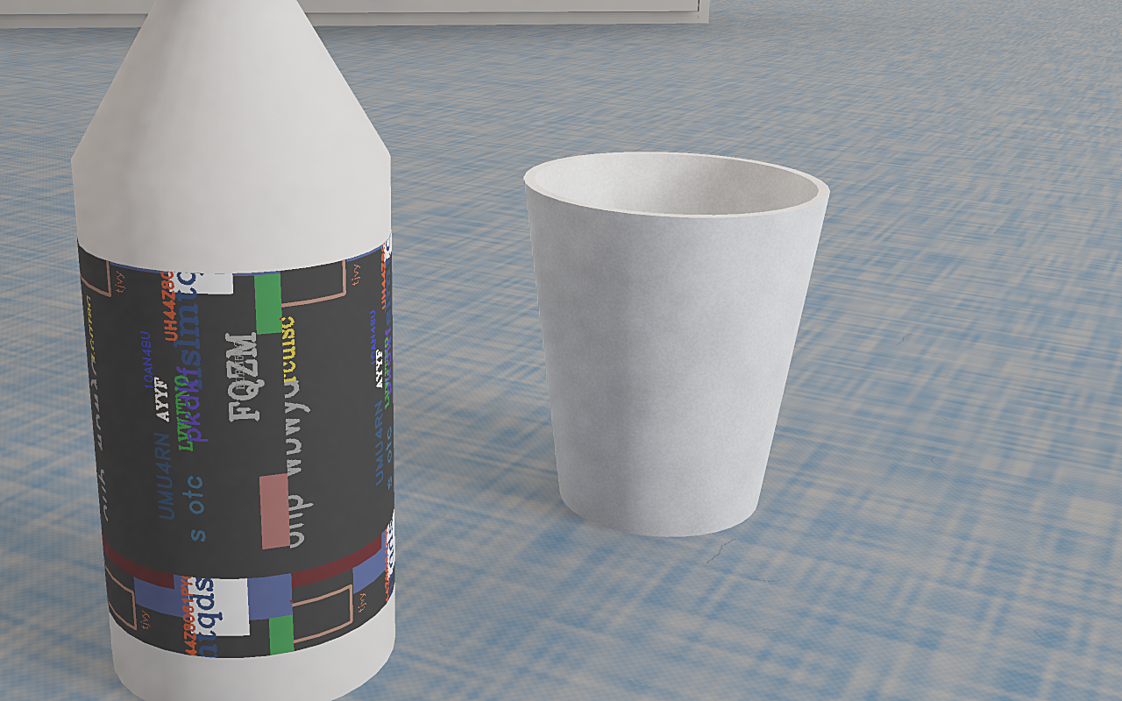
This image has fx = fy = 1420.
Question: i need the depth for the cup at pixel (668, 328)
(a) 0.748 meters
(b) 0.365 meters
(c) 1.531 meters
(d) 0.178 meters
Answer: (b)

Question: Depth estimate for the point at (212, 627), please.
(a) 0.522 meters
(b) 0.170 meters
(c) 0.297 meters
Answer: (c)

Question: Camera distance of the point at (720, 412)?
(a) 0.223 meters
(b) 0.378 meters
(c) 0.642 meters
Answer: (b)

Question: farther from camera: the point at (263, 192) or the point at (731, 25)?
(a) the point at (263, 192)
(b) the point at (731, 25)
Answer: (b)

